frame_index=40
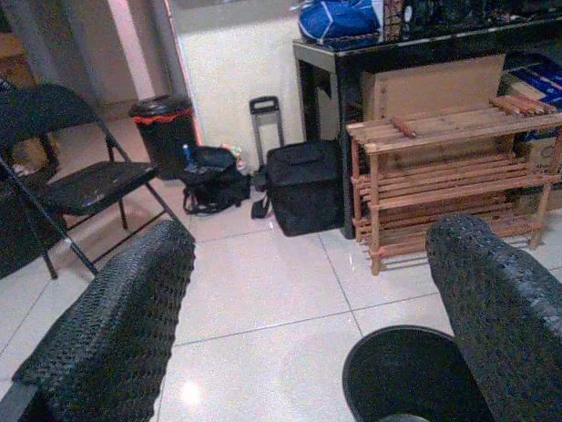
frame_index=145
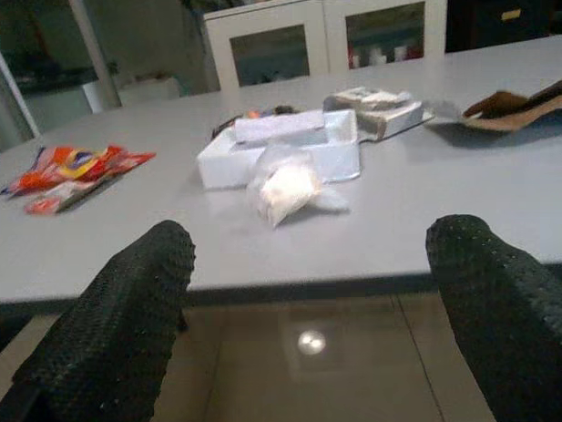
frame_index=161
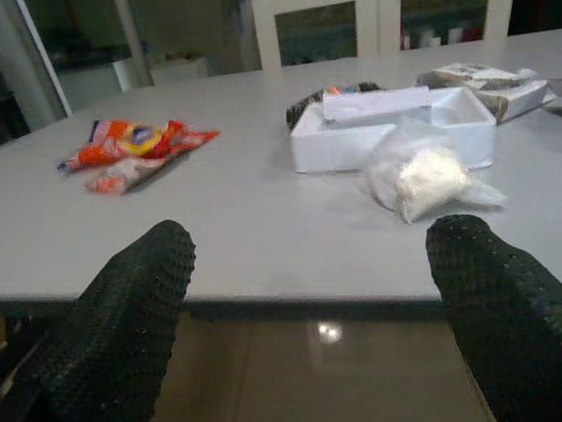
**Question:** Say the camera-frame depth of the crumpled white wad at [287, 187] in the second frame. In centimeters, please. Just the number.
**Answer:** 26.8

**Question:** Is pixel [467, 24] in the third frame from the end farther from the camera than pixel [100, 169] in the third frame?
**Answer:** Yes

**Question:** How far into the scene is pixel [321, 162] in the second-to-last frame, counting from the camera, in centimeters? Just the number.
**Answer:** 32.4

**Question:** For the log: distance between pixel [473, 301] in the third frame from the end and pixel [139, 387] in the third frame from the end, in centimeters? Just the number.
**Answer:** 6.9

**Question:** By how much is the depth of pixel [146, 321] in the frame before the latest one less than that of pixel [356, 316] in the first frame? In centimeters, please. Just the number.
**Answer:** 98.3

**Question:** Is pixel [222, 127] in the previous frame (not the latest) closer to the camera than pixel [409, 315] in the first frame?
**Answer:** Yes

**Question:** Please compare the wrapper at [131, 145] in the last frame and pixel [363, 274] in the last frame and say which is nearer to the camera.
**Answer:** pixel [363, 274] in the last frame

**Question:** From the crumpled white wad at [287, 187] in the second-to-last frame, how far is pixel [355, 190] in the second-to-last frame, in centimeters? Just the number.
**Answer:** 7.1

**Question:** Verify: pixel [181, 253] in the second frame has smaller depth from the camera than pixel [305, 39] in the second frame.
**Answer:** Yes

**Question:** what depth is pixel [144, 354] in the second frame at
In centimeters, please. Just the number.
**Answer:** 6.9

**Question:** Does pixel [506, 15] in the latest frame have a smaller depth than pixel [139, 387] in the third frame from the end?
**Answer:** No

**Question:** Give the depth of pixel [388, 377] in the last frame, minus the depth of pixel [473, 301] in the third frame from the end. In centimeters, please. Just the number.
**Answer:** 73.3

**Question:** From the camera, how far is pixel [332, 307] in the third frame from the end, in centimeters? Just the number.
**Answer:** 109.3

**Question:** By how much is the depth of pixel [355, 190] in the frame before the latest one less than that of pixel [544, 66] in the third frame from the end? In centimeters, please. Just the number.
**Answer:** 98.2

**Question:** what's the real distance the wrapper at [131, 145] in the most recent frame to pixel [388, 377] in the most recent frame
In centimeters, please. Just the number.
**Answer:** 72.1

